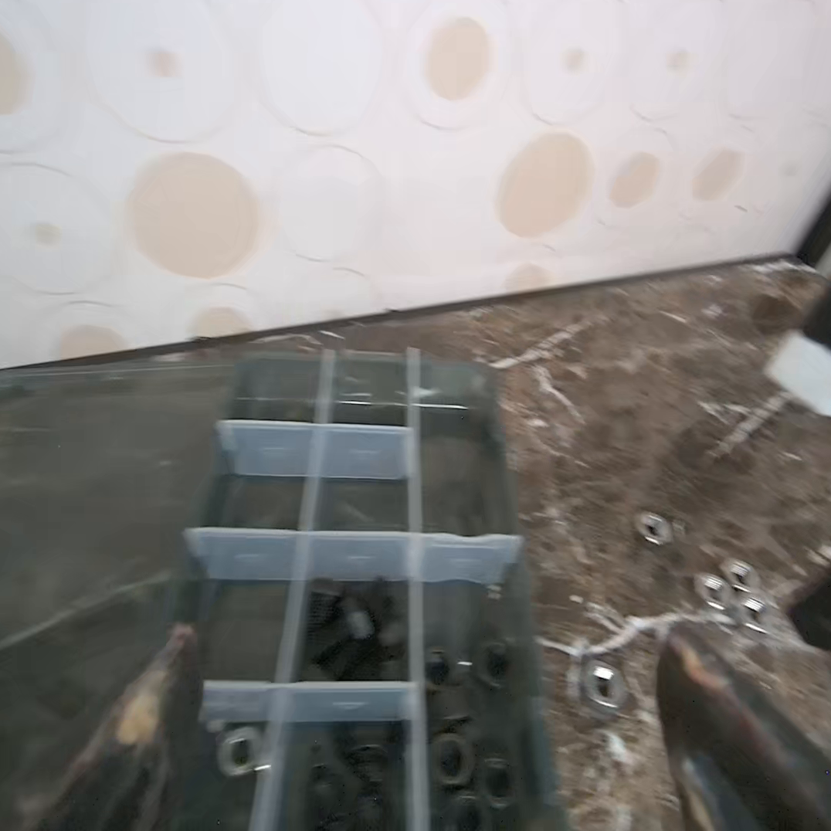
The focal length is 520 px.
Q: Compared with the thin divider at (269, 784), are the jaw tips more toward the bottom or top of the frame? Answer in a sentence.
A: The jaw tips are closer to the top edge than the thin divider at (269, 784).
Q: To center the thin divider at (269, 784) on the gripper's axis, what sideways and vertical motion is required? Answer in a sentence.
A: Move the gripper 6.7 cm left and 16.3 cm down.
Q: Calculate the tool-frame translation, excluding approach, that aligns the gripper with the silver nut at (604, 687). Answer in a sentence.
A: Aligning the claw with the silver nut at (604, 687) in gripper coordinates takes 10.4 cm right and 20.7 cm down.
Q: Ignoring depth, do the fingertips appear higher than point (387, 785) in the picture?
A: Yes.
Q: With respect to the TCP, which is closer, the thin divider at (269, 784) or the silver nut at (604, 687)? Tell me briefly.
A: The nearer one: the thin divider.
